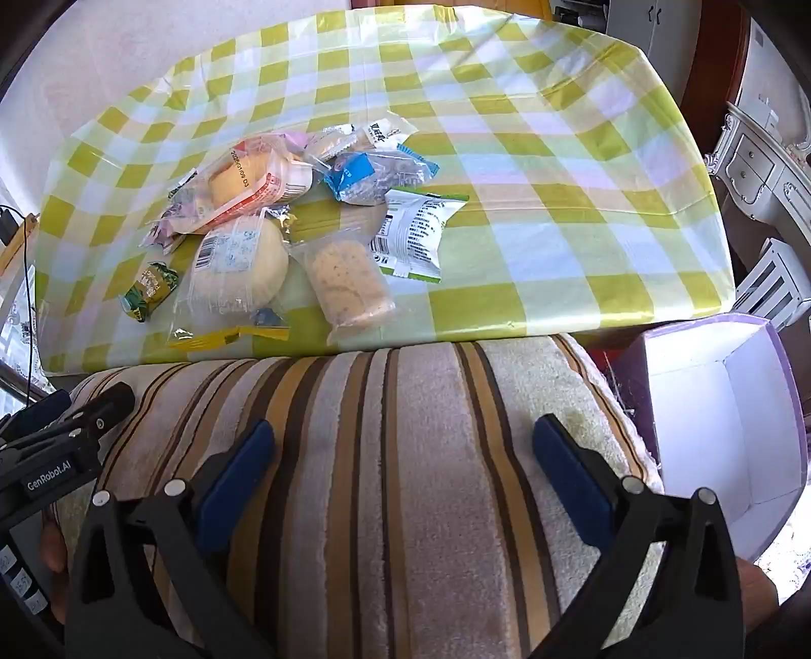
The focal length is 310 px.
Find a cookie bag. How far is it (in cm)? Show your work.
Location: (353, 294)
Endpoints: (315, 294), (379, 267)
Apparent size = √((379 − 315)² + (294 − 267)²) = 69 px
Physical size ≈ 4.1 cm
Depth = focal length × physical size / apparent size = 310 × 4.1 / 69 = 18.4 cm
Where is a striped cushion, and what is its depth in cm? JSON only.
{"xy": [406, 524], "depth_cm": 8.1}
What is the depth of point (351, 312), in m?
0.17
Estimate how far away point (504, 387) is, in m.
0.13
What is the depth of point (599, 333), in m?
0.19
